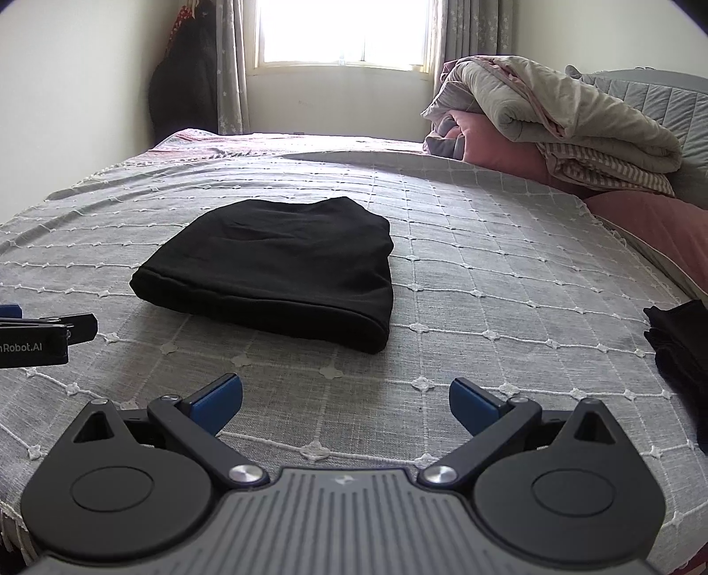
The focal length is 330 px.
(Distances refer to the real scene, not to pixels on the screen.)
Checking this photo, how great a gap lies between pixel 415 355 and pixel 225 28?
2.544m

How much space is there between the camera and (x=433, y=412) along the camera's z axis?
0.685ft

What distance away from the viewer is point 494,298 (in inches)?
12.82

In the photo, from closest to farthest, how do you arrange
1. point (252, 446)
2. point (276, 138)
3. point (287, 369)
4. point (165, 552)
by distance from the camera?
point (165, 552)
point (252, 446)
point (287, 369)
point (276, 138)

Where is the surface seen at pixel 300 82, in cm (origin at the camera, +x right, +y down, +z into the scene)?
(-30.8, -163.1, 205.9)

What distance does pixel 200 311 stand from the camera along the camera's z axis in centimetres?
25.9

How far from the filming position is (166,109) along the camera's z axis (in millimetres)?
1786

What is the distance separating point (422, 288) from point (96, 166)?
200.5cm

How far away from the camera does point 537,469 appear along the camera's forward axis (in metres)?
0.051

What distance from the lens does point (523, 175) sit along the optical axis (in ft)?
2.423

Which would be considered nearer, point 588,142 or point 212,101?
point 588,142

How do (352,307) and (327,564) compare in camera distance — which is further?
(352,307)

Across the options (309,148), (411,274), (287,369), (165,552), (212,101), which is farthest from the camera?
(212,101)

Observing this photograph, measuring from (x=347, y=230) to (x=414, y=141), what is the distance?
225.2 cm

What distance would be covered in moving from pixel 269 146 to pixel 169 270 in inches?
39.41

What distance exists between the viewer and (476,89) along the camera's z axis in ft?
2.324

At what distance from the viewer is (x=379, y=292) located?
0.275 m

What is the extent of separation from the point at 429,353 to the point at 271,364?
0.404 ft

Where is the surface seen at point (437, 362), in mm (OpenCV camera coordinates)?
(75, 48, 247)

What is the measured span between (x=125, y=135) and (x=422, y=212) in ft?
6.813

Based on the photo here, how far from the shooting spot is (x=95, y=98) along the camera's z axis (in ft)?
3.983

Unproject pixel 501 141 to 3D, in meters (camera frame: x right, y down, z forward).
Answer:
(0.423, -0.422, 0.722)

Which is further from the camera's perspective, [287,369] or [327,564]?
[287,369]
